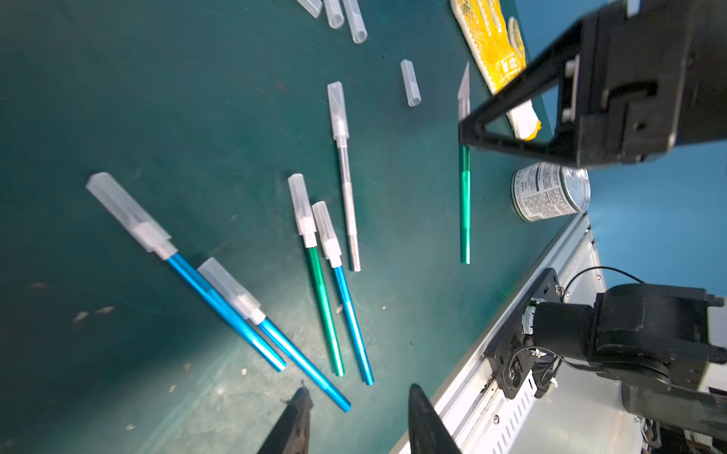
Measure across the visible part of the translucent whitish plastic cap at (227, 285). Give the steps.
True size ≈ 4.8 cm
Edge pixels: (204, 262), (262, 321)
Size in pixels = √((262 - 204)² + (321 - 262)²) = 83 px
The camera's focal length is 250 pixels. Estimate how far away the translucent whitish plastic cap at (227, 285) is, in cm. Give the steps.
Depth = focal length × true size / size in pixels = 250 × 4.8 / 83 = 14.5 cm
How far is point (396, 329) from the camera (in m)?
0.224
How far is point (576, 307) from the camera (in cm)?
29.9
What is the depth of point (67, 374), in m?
0.119
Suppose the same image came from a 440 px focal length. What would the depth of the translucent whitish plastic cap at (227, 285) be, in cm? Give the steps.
Depth = focal length × true size / size in pixels = 440 × 4.8 / 83 = 25.4 cm
